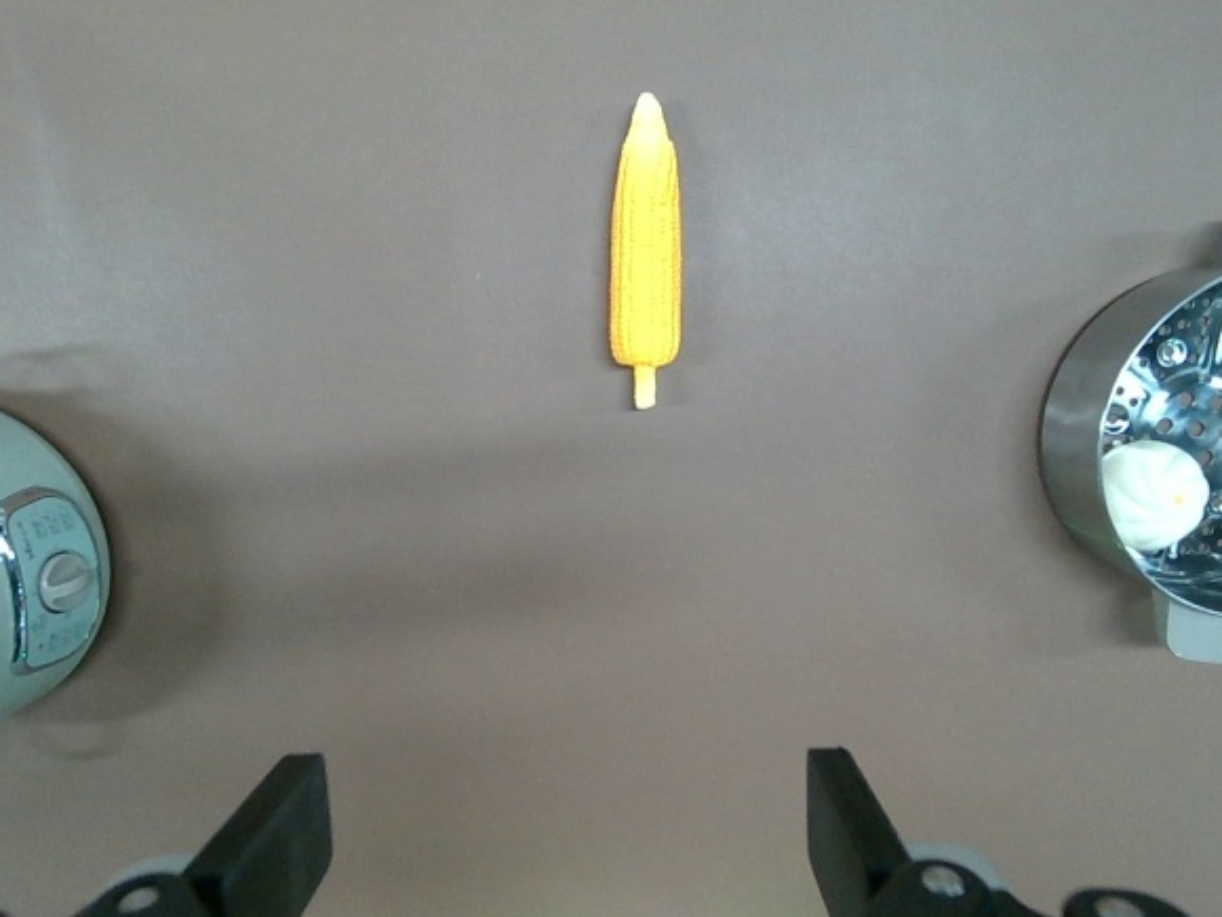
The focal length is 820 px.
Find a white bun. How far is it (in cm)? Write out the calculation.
Location: (1153, 494)
Endpoints: (1135, 442), (1175, 542)
Size in the image = sqrt((1175 - 1135)^2 + (542 - 442)^2) = 108 px
True size: about 7.4 cm
Depth = focal length * true size / size in the image = 820 * 7.4 / 108 = 56.2 cm
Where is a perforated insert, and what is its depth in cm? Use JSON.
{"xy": [1189, 441], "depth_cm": 59.4}
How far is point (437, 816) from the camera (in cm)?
66.2
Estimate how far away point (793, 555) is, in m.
0.617
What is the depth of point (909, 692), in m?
0.636
